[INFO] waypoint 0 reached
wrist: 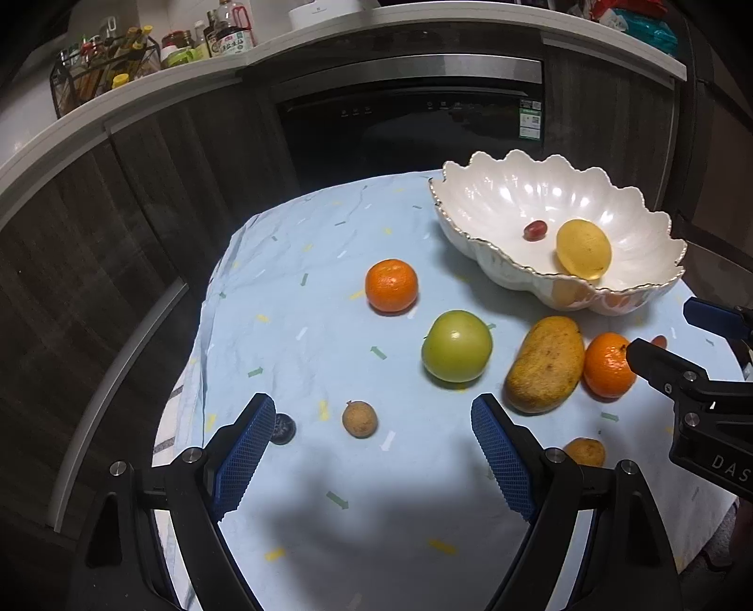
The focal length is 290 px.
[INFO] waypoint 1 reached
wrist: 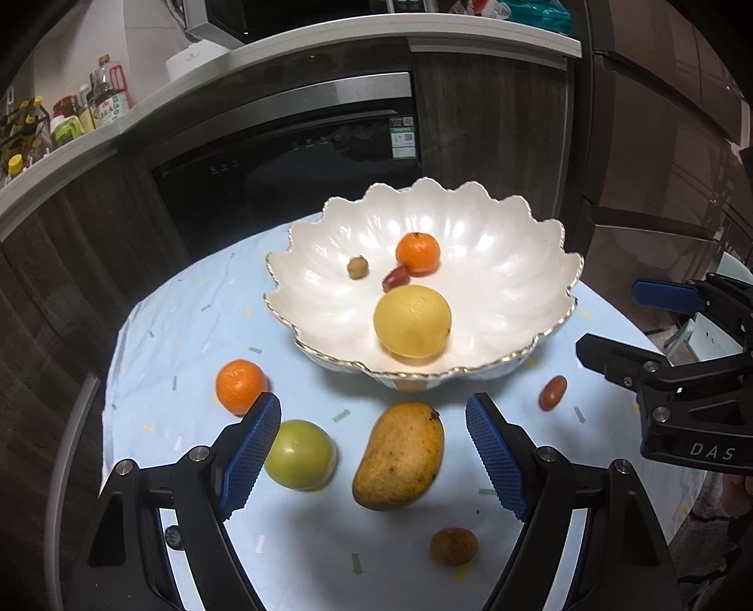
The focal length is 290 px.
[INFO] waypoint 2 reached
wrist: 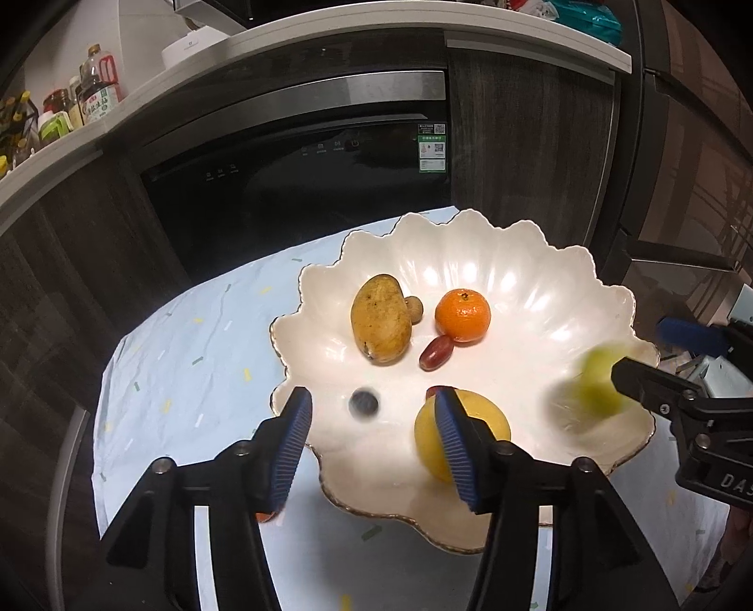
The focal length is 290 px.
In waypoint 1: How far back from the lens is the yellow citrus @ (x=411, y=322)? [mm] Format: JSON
{"result_mm": 197}
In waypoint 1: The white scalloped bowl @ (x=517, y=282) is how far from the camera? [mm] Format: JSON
{"result_mm": 263}
